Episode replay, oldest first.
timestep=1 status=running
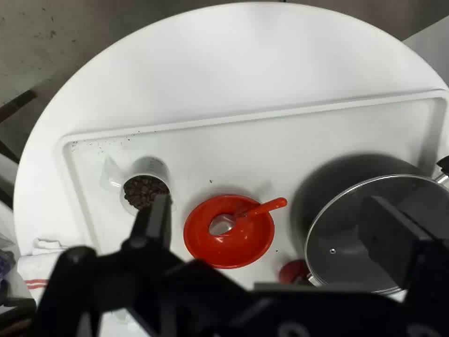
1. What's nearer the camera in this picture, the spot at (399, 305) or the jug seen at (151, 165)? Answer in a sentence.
The spot at (399, 305) is closest.
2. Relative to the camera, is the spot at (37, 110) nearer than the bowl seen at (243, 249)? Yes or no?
No
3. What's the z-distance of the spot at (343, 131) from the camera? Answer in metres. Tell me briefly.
0.612 metres, roughly.
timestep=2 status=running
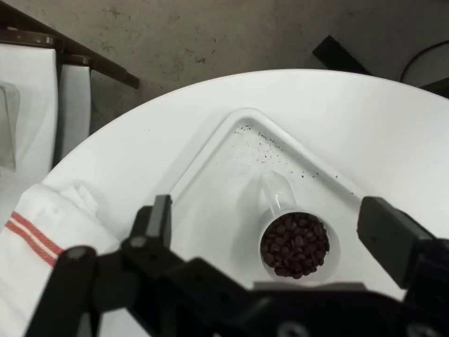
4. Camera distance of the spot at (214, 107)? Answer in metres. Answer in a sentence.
The camera is 0.462 metres from the spot at (214, 107).
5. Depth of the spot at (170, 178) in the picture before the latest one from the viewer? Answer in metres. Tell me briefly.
Close to 0.624 metres.
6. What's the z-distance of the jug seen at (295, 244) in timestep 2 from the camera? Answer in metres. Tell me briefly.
Approximately 0.376 metres.
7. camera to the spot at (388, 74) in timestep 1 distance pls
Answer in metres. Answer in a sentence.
The spot at (388, 74) in timestep 1 sits about 0.572 metres away.
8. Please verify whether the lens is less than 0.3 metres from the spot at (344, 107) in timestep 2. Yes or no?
No
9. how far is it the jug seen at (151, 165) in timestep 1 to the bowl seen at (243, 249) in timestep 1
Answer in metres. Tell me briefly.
0.245 metres
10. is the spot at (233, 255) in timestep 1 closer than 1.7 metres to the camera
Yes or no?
Yes
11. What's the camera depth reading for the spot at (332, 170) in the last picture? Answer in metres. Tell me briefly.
About 0.422 metres from the camera.
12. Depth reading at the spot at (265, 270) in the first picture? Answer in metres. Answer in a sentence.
It's about 0.742 metres away.
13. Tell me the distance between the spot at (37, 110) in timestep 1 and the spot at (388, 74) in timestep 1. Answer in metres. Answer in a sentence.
I'd say 1.267 metres.
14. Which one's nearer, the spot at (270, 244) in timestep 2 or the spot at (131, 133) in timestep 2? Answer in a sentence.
I'd say the spot at (270, 244) in timestep 2.
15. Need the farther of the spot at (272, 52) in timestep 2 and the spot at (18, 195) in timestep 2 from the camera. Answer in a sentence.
The spot at (272, 52) in timestep 2, it's more distant.
